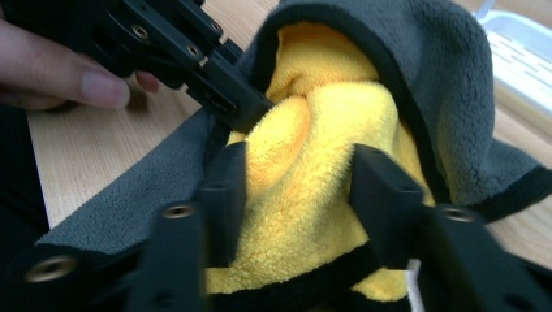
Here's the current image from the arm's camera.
If I'm looking through this camera, how far away is the spot at column 383, row 167?
Approx. 8.2 centimetres.
Are the camera and the spot at column 340, row 18 more than 5 centimetres apart? Write 1 for yes and 0 for no.
1
Pick the farther one: the spot at column 458, row 51 or the spot at column 521, row 298.
The spot at column 458, row 51.
Estimate depth: the spot at column 292, row 263.
Approx. 10.1 centimetres.
